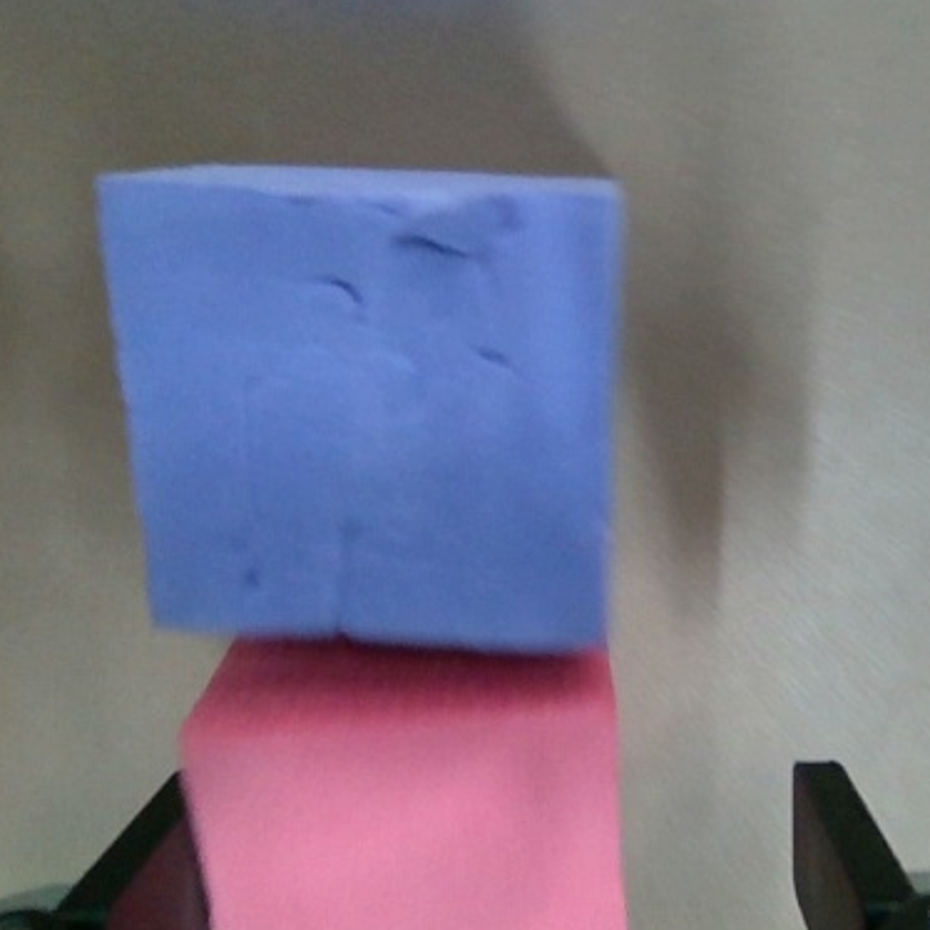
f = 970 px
What's the horizontal offset of the purple cube at (371,414) from the tool tip in this view, in cm?
About 1.4 cm to the left.
Compute the depth of the purple cube at (371,414) in camera coordinates. Give it in cm.
Depth: 11.5 cm.
